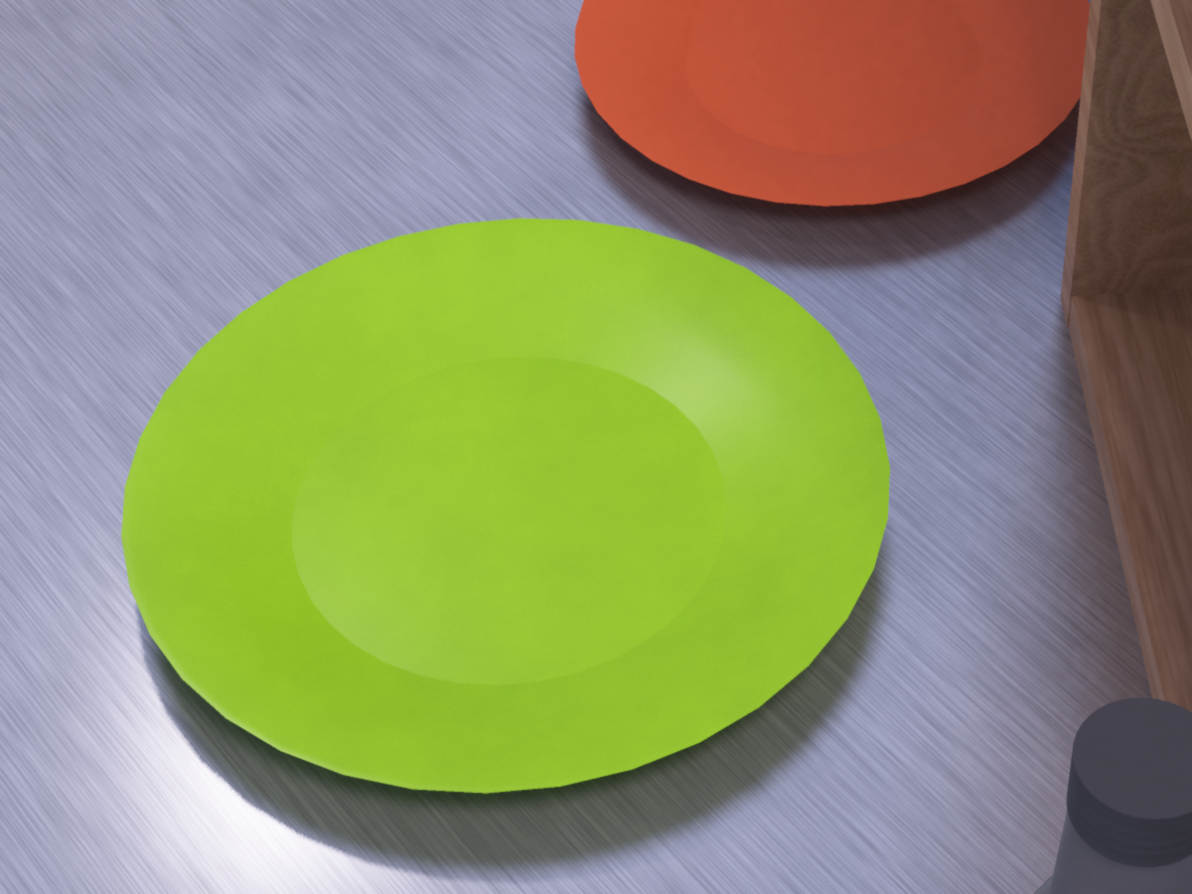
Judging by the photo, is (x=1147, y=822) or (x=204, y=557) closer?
(x=1147, y=822)

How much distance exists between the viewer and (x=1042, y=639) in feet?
2.746

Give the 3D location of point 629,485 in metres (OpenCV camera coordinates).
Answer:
(0.011, 0.013, 0.887)

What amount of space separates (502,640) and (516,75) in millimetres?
293

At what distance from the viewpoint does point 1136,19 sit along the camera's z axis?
83.2 cm

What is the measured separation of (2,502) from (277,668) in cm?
13.8

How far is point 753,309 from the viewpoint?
3.023 feet

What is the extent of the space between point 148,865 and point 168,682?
0.071 m

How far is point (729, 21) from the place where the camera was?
1.057 meters

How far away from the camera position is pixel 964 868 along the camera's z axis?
780mm

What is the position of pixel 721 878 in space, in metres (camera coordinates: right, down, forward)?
(0.038, 0.130, 0.782)

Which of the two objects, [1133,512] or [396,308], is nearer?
[1133,512]

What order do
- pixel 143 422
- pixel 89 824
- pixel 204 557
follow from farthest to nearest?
pixel 143 422 > pixel 204 557 > pixel 89 824

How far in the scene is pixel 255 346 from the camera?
924 millimetres

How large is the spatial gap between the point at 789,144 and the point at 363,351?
0.630 feet

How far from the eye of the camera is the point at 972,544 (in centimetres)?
86.6

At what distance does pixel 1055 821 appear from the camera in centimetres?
78.9
